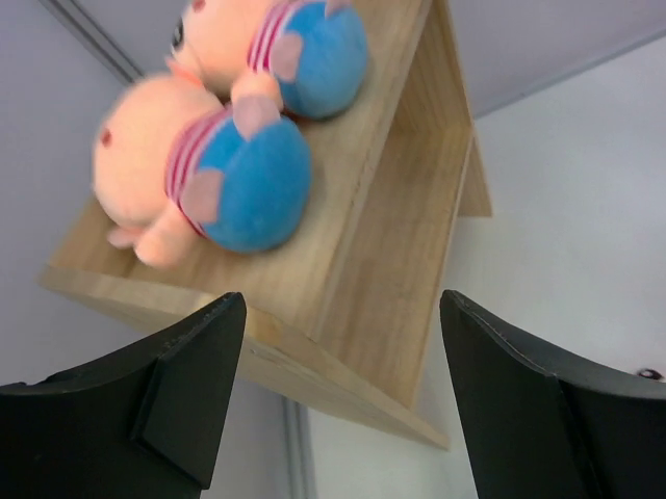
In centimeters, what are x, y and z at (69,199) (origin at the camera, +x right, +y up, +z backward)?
(-32.3, 6.1, -48.3)

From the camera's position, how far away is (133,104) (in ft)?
0.829

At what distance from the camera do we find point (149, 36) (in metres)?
0.646

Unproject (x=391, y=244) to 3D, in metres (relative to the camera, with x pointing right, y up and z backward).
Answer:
(0.066, 0.006, -0.501)

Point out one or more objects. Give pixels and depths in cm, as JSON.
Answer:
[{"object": "shelf", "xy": [390, 260], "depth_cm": 49.0}]

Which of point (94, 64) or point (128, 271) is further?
point (94, 64)

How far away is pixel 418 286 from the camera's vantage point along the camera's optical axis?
45.8cm

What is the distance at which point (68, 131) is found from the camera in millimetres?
520

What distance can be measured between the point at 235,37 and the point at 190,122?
87 mm

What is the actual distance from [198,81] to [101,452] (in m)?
0.277

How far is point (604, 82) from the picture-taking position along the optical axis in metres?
0.750

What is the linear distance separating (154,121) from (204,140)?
4.4 cm

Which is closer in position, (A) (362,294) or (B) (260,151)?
(B) (260,151)

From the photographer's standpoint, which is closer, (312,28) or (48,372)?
(312,28)

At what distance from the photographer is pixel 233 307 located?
13.5cm

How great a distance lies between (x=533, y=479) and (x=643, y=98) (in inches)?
33.56

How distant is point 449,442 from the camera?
548mm

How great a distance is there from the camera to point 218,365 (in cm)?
11.9
